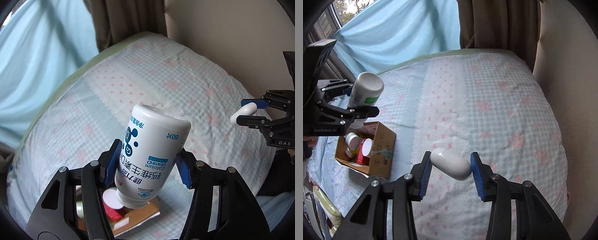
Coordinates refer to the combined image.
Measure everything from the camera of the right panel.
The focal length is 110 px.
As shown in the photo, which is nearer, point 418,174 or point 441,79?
point 418,174

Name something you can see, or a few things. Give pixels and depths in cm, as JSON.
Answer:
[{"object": "cardboard box", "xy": [380, 153], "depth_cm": 29.0}, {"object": "white earbud case", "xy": [451, 163], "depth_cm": 10.1}]

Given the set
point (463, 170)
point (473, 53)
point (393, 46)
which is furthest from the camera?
point (393, 46)

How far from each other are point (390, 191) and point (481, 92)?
1.279ft

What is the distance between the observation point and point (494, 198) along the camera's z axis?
5.8cm

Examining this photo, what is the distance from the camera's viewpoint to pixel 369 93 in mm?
117

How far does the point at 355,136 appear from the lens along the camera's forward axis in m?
0.341

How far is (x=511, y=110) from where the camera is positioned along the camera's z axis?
12.68 inches

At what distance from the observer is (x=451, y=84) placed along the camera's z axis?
1.390 ft

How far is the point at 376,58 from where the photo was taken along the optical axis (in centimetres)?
74.8

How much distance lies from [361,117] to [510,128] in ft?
1.148

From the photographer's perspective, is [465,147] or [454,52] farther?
[454,52]

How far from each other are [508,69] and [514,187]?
1.638ft

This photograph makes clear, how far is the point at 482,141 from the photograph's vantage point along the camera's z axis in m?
0.305

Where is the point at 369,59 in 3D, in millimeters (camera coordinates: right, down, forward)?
(-793, -652, 750)

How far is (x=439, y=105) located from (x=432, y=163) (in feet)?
0.994

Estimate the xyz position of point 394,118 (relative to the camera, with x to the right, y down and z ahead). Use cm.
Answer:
(-22.7, -3.3, 41.4)

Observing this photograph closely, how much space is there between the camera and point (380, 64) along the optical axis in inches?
32.20
